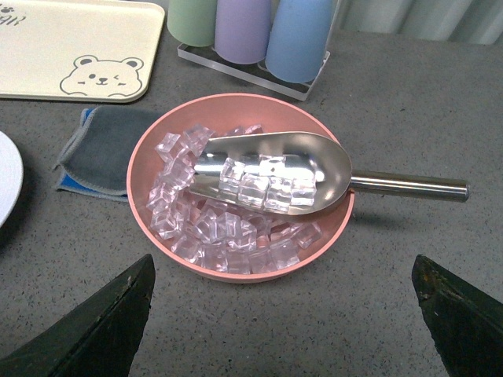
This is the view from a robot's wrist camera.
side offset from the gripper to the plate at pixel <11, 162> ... 266 millimetres left
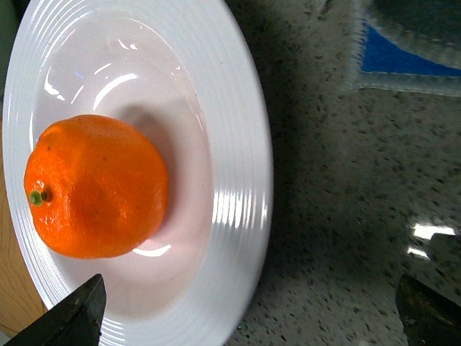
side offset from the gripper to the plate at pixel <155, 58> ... 37 millimetres left
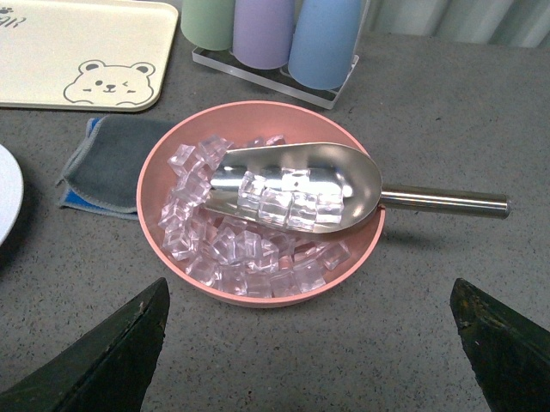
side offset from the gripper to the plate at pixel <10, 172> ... 270 millimetres left
